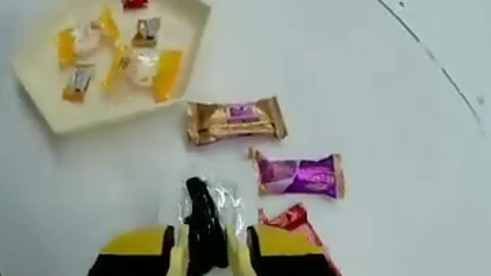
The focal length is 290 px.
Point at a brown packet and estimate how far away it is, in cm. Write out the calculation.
Pixel: (212, 123)
Opposite edges: (186, 124), (283, 117)
Size in pixels = sqrt((283 - 186)**2 + (124 - 117)**2) = 97 px
Actual size ~ 8.6 cm
Distance = focal length * actual size / size in pixels = 290 * 8.6 / 97 = 25.7 cm
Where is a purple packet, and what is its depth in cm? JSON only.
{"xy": [321, 178], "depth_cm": 21.9}
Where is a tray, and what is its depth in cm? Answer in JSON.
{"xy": [184, 14], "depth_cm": 31.4}
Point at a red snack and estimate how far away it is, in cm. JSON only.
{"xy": [293, 219], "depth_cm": 21.1}
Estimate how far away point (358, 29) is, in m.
0.338
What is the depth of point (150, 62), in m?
0.261
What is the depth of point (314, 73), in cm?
29.7
